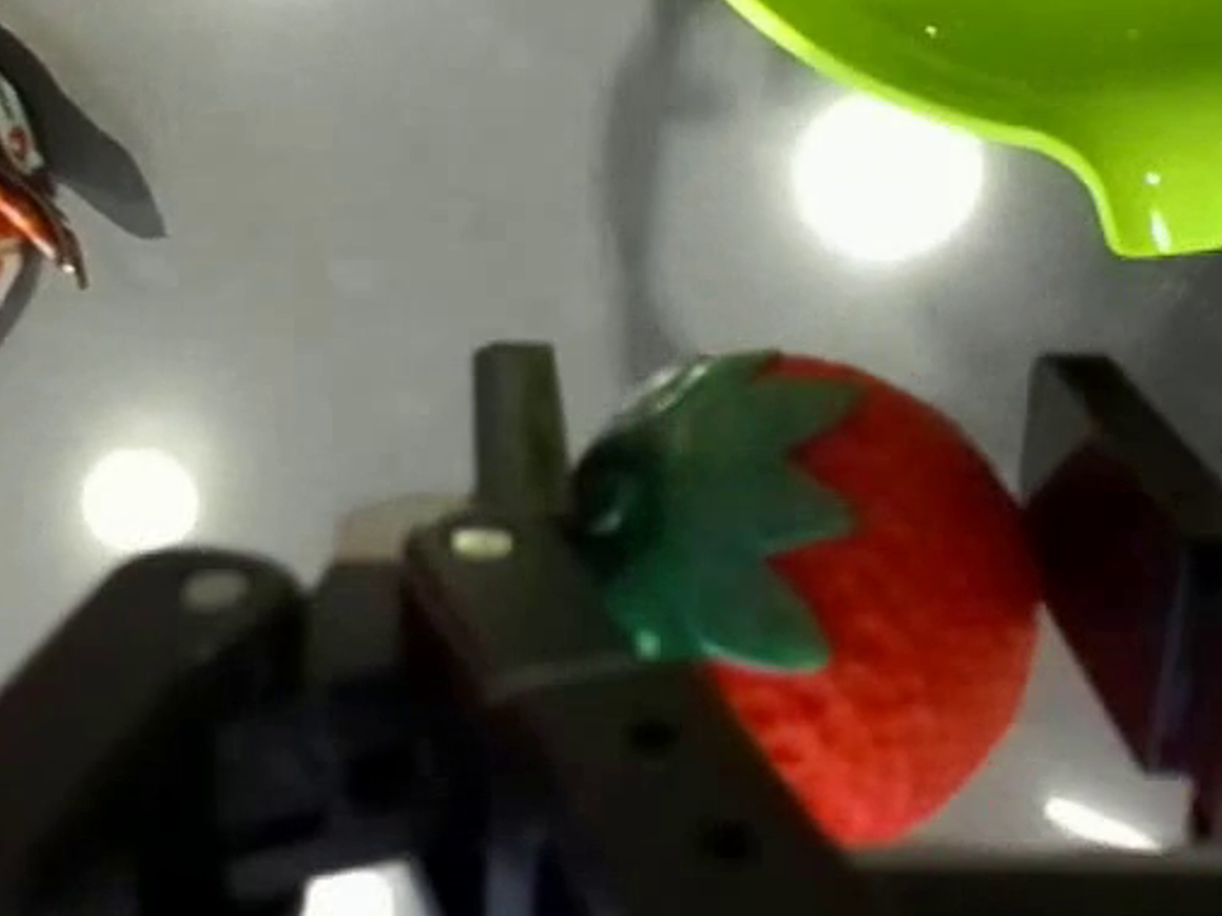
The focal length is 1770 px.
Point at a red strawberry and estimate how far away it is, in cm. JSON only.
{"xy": [791, 505], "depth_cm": 14.7}
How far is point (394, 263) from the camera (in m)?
0.395
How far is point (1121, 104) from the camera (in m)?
0.304
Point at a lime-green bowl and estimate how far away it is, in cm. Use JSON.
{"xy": [1177, 42], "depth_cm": 32.0}
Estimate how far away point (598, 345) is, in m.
0.400
